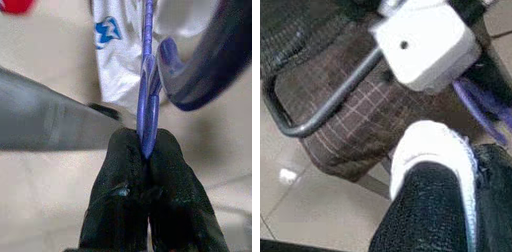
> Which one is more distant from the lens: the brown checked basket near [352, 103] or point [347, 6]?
The brown checked basket near [352, 103] is the more distant one.
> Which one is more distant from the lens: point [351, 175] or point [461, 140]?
Point [351, 175] is the more distant one.
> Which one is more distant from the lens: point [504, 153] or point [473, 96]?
Point [473, 96] is the more distant one.
